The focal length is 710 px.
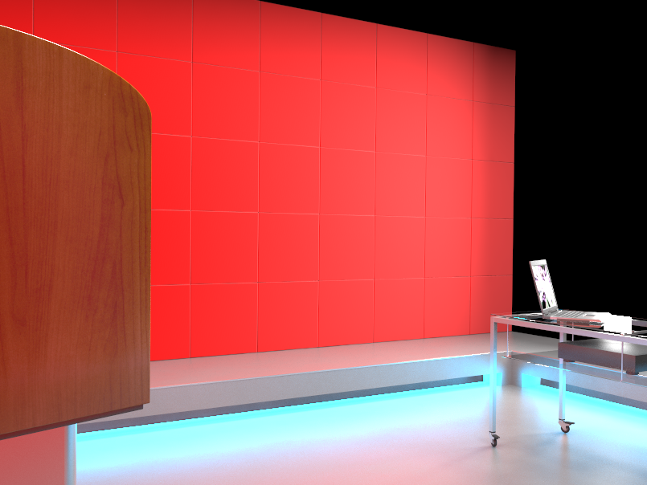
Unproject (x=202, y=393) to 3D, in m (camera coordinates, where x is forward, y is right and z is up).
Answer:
(4.03, -0.68, -0.86)

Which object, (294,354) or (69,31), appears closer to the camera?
(69,31)

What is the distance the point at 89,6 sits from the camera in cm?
447

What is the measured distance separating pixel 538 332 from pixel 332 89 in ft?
8.89

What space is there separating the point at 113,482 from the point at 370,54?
3713mm

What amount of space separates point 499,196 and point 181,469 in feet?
13.0

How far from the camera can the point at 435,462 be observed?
3.43m

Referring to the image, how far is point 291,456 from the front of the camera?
3509mm

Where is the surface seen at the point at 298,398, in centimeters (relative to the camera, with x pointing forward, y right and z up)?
(458, -16, -100)

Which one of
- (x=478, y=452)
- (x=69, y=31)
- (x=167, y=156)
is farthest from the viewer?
(x=167, y=156)

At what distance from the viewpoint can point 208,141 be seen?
488 centimetres

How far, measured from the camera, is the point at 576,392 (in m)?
4.99

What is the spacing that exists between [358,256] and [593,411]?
2007 mm

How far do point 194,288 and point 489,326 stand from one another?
8.95ft

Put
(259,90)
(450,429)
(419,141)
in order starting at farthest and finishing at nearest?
(419,141)
(259,90)
(450,429)

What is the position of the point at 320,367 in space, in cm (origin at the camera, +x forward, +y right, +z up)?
(454, -2, -80)

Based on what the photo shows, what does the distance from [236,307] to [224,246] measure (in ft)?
1.46

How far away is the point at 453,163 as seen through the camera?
5.98 metres

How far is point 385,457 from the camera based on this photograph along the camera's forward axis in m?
3.51

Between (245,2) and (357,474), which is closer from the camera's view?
(357,474)

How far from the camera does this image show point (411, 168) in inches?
227

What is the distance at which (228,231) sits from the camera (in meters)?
4.96
